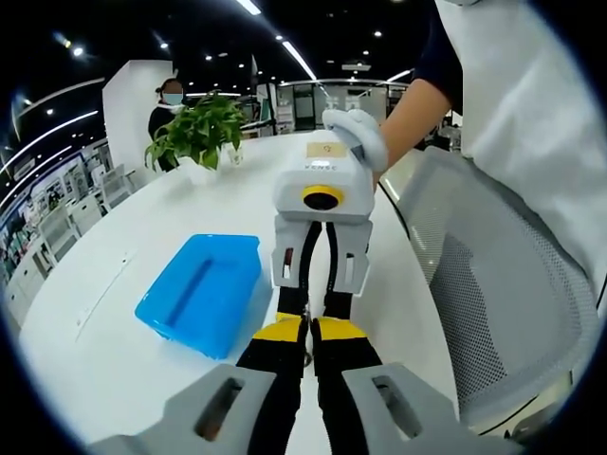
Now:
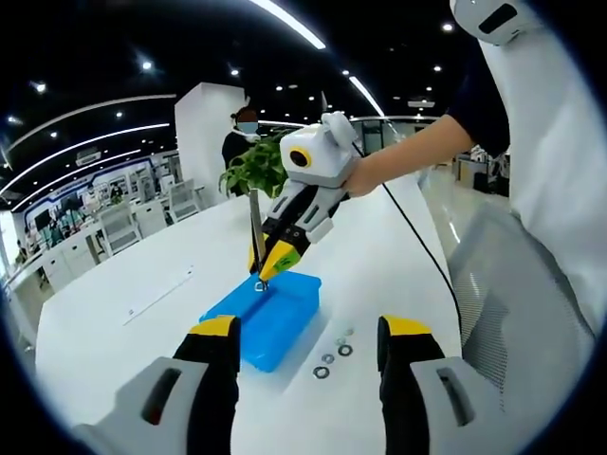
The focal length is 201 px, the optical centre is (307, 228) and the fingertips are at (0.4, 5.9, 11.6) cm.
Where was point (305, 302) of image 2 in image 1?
[245, 268]
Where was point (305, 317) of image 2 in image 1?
[248, 285]
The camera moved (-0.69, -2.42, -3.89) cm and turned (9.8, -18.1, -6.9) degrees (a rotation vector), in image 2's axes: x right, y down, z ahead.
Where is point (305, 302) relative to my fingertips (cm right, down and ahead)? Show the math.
Same point in image 1: (245, 268)
Lens distortion: small
Corrected for the turn = (245, 268) rotated by (-9.8, 18.1, 6.9) degrees = (303, 298)
Parallax in y = 298 − 302 = -4 px, too small to triangulate
Depth ≈ 27.3 cm
Right of the camera ≈ -0.3 cm
Down from the camera ≈ 10.7 cm
Offset = (right, down, depth) − fingertips = (-0.3, 10.7, 27.3) − (0.4, 5.9, 11.6) = (-0.7, 4.8, 15.7) cm
Between the fingers? no
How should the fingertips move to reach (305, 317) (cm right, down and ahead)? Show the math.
Same point in image 1: (248, 285)
Lens distortion: small
Corrected for the turn = (248, 285) rotated by (-9.8, 18.1, 6.9) degrees = (303, 317)
Parallax in x = 303 − 305 = -2 px, too small to triangulate
Depth ≈ 27.8 cm
Right of the camera ≈ -0.3 cm
Down from the camera ≈ 13.3 cm
Offset = (right, down, depth) − fingertips = (-0.3, 13.3, 27.8) − (0.4, 5.9, 11.6) = (-0.7, 7.4, 16.2) cm
Between the fingers? no
